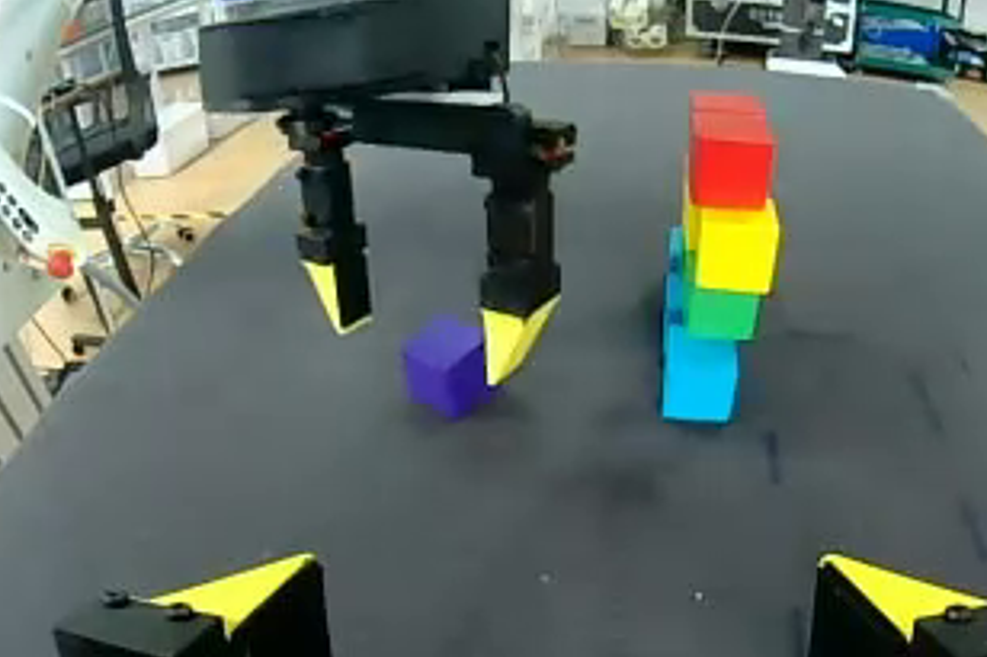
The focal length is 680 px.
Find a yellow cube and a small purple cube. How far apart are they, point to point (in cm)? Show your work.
Yellow cube: pixel (735, 241), depth: about 25.7 cm
Small purple cube: pixel (440, 360), depth: about 28.2 cm
Offset in the image plane: about 12.8 cm
Depth offset = 28.2 - 25.7 = 2.5 cm
Distance = sqrt(offset in the image plane^2 + depth offset^2) = sqrt(12.8^2 + 2.5^2) = 13.0 cm
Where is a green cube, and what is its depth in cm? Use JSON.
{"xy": [725, 318], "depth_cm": 27.3}
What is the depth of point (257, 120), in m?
3.08
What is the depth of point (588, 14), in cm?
405.5
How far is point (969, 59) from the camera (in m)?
3.78
